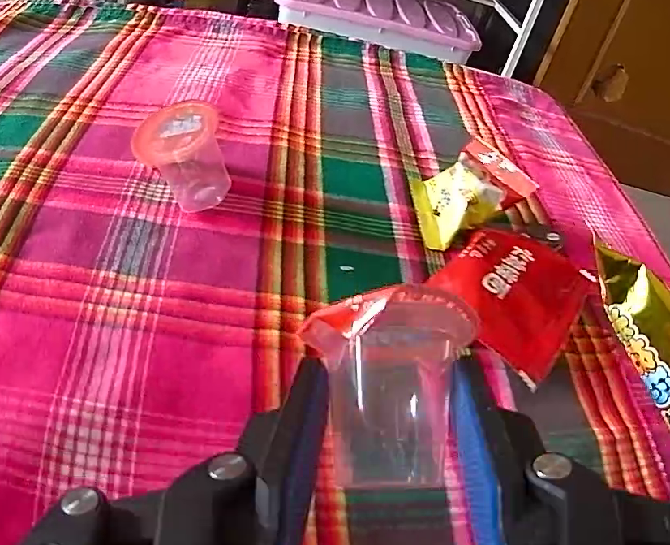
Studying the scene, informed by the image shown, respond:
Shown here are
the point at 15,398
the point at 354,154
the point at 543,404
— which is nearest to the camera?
the point at 15,398

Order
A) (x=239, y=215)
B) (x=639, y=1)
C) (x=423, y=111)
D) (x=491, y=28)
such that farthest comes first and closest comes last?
(x=491, y=28) → (x=639, y=1) → (x=423, y=111) → (x=239, y=215)

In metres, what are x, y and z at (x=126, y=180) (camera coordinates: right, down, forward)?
(-0.108, -0.045, 0.238)

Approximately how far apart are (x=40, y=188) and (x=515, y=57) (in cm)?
119.3

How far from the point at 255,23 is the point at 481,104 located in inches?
8.38

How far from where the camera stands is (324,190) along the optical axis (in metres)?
0.27

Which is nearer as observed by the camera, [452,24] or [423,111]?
[423,111]

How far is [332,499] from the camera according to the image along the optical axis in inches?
6.11

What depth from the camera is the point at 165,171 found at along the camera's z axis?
0.22m

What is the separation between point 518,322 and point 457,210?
0.07 metres

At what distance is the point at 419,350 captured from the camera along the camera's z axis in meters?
0.12

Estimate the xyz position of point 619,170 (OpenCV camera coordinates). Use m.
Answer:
(0.947, -0.333, 1.452)

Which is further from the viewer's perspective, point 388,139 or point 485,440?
point 388,139

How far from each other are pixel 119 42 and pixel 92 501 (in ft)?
1.20

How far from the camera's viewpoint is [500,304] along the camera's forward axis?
0.21 m

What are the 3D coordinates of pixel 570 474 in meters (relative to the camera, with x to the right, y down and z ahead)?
(0.039, 0.036, 0.074)

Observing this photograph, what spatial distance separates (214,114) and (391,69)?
0.22 m

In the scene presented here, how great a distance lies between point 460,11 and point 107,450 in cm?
148.2

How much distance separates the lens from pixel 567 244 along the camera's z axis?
0.927 ft

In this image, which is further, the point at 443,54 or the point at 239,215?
the point at 443,54

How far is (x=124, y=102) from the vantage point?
0.28 meters

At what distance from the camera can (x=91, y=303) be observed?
7.31 inches

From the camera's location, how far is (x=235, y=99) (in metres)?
0.31
